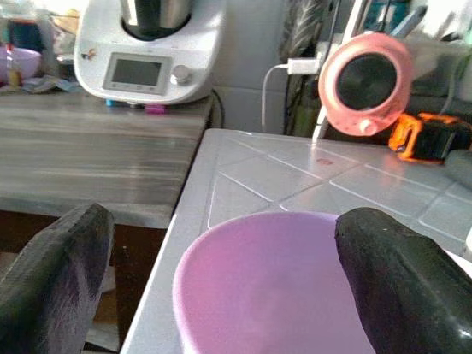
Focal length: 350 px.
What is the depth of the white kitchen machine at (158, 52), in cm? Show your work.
Actual size ≈ 28.5 cm
Opposite edges: (74, 52), (217, 52)
Apparent size = 217 − 74 = 143 px
Depth = focal length × actual size ÷ apparent size = 350 × 28.5 ÷ 143 = 69.8 cm
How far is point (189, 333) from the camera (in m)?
0.115
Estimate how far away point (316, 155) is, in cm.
52.0
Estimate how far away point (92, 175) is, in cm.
37.8
